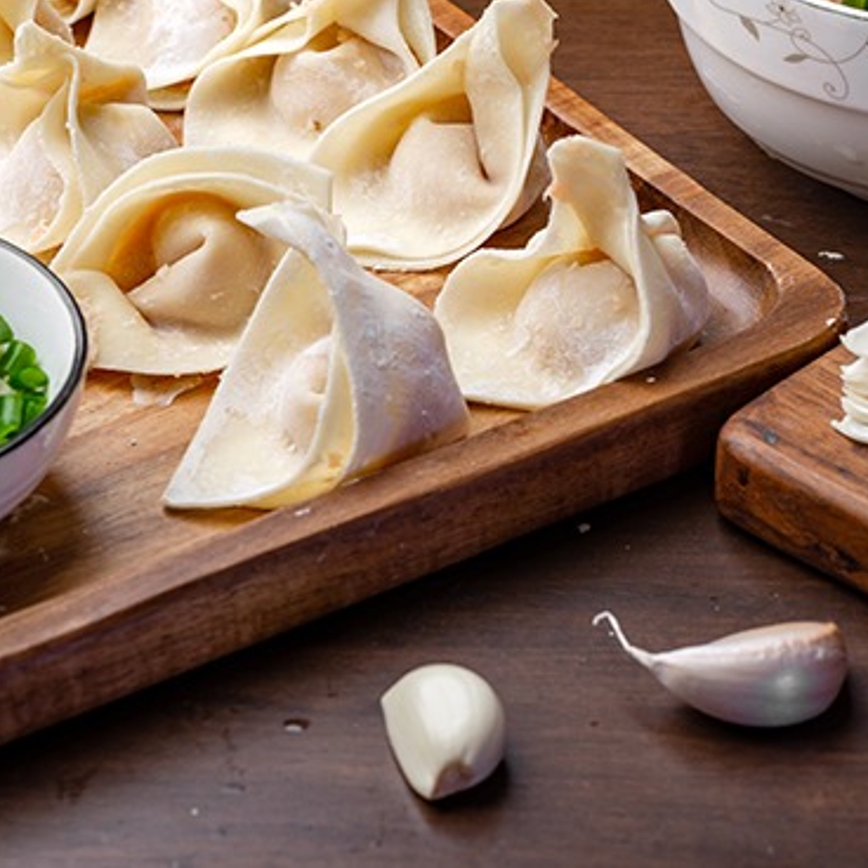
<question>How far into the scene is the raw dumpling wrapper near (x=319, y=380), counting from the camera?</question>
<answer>65.9 centimetres</answer>
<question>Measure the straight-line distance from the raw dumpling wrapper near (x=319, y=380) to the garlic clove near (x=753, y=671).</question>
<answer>10.2 centimetres</answer>
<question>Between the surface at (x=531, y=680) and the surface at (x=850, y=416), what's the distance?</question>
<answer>8.1 centimetres</answer>
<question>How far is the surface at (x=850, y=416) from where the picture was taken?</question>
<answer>65.4 centimetres</answer>
